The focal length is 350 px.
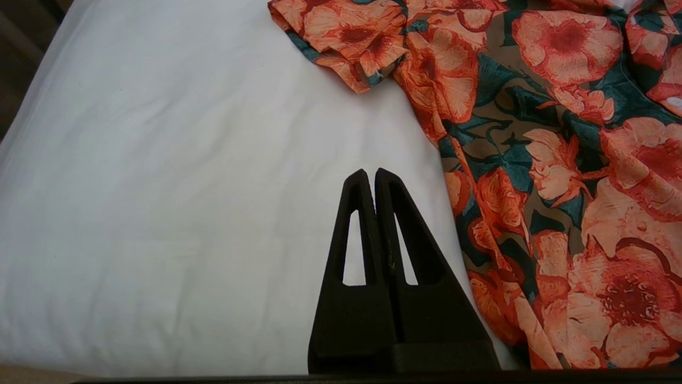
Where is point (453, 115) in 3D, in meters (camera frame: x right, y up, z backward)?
(0.100, 0.072, -0.310)

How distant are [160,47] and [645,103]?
0.478 metres

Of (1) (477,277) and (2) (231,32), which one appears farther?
(2) (231,32)

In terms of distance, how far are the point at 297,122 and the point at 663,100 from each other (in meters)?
0.338

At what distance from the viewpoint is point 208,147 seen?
1.028 feet

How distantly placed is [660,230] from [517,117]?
138mm

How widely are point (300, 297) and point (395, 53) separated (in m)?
0.236

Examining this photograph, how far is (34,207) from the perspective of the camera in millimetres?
291

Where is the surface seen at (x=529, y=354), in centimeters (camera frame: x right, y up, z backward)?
(12.2, -10.3, -22.3)

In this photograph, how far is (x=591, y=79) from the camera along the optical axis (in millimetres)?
332

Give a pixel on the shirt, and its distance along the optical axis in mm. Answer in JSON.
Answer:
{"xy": [559, 160], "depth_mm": 289}

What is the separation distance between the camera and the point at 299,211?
0.287 m

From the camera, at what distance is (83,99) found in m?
0.331

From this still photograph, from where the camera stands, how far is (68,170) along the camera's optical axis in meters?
0.303

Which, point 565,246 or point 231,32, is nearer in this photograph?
point 565,246

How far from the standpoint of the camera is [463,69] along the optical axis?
327mm

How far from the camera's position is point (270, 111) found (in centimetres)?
32.7
